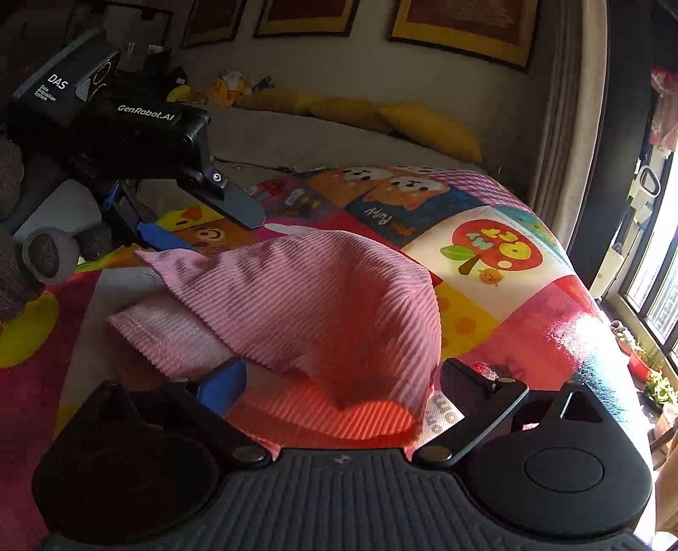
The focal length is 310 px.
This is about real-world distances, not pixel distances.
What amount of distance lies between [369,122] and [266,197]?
712 millimetres

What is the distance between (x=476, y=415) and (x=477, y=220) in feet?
1.455

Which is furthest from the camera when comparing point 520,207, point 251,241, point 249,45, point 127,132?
point 249,45

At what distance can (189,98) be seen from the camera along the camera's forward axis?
1769 mm

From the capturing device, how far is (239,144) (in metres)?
1.505

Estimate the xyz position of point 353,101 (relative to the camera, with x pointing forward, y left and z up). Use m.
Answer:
(1.230, -0.050, 0.814)

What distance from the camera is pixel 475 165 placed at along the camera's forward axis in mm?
1042

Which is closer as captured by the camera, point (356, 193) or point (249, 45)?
point (356, 193)

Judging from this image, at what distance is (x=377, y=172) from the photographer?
66.8cm

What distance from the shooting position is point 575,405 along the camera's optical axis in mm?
72

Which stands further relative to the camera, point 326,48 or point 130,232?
point 326,48

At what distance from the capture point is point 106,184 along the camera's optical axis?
0.485ft

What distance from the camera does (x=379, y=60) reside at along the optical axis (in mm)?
1257

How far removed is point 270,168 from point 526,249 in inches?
44.99

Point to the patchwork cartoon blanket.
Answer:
(499, 297)

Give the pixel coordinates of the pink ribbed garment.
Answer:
[304,306]

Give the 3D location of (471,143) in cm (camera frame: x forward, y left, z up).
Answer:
(103.0, -48.5, 53.2)

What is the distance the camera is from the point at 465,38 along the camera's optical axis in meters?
1.038

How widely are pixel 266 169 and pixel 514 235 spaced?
3.619 ft
